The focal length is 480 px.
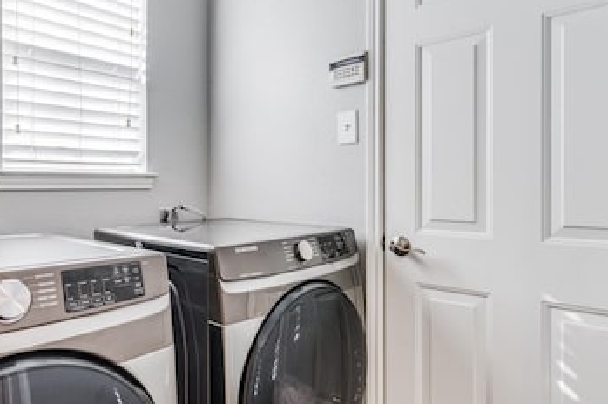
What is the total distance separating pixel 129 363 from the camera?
985 mm

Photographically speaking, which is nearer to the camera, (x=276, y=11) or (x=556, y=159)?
(x=556, y=159)

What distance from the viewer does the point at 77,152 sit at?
6.12 ft

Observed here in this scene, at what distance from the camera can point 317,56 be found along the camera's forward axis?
6.56 feet

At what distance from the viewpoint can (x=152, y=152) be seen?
2.13 meters

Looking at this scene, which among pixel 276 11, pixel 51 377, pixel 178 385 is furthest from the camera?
pixel 276 11

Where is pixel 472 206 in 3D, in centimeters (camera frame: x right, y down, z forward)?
(52, 1, 164)

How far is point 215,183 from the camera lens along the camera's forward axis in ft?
7.80

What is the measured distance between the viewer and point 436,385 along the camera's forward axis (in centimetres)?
172

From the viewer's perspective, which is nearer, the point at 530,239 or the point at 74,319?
the point at 74,319

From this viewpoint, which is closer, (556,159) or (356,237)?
(556,159)

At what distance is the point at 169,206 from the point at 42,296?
4.51 ft

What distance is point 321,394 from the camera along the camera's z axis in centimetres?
157

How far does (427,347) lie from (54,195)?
4.82ft

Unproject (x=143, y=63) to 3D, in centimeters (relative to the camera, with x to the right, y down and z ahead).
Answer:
(-73, -63, 209)

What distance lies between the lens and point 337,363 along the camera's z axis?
64.9 inches

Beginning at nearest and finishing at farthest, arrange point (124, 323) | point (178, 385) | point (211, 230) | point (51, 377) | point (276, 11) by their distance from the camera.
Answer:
point (51, 377) < point (124, 323) < point (178, 385) < point (211, 230) < point (276, 11)

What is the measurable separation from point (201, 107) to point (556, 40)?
4.91 feet

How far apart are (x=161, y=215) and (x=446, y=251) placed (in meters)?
1.23

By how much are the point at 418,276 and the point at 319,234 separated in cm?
38

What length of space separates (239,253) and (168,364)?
1.20ft

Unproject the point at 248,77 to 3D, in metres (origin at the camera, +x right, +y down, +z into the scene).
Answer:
(-0.27, -0.58, 2.24)

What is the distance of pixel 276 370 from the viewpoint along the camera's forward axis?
1.39m
